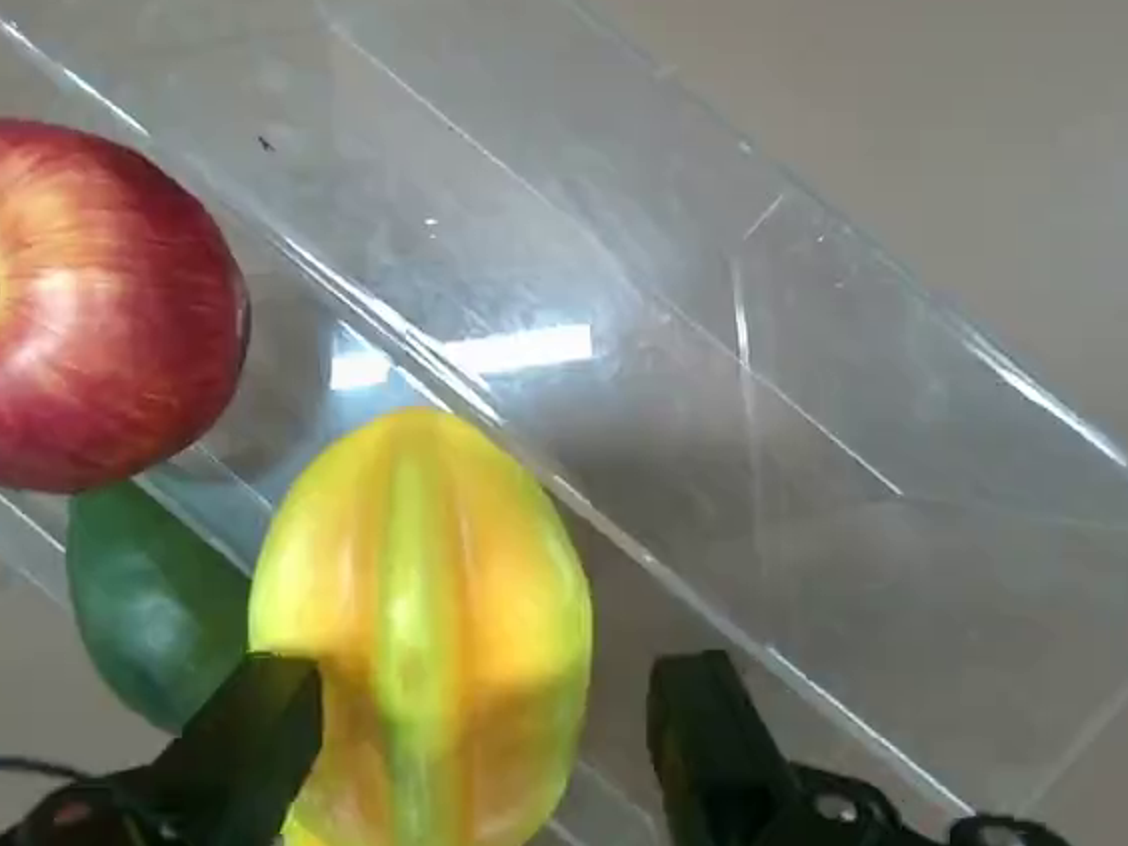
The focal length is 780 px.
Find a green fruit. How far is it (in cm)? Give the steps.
Pixel: (145, 599)
Endpoints: (91, 657), (194, 533)
Span in pixels = sqrt((194 - 91)^2 + (657 - 533)^2) = 161 px
Actual span ≈ 4.7 cm
Distance = focal length * actual span / span in pixels = 780 * 4.7 / 161 = 22.8 cm
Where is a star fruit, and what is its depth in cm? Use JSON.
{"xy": [419, 627], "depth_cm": 13.9}
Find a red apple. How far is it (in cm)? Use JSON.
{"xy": [53, 309], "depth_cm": 14.3}
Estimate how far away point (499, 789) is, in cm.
15.3
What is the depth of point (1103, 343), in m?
0.291
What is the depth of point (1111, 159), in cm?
28.8
